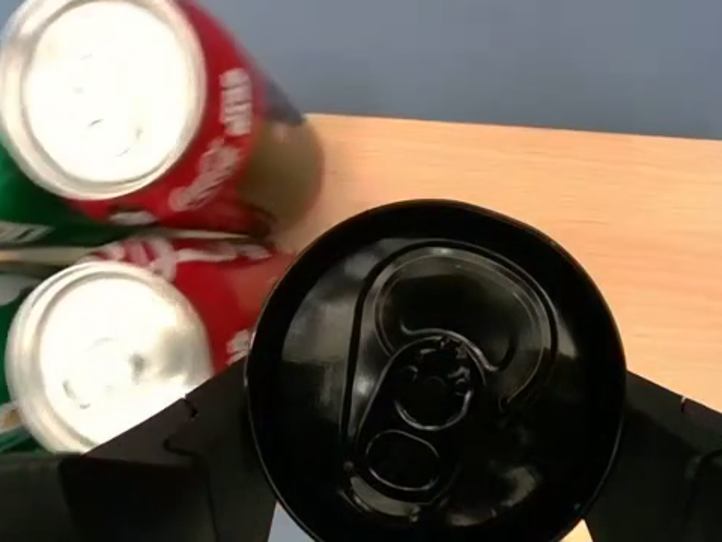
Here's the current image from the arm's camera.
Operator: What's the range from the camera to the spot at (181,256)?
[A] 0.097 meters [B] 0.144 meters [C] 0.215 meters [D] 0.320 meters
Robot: [B] 0.144 meters
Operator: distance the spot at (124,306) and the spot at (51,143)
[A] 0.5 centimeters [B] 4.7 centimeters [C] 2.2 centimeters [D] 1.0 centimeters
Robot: [B] 4.7 centimeters
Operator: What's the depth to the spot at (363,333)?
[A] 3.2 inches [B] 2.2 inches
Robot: [A] 3.2 inches
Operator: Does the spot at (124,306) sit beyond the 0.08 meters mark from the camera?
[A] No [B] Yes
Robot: [B] Yes
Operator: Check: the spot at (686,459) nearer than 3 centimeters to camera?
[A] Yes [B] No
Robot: [B] No
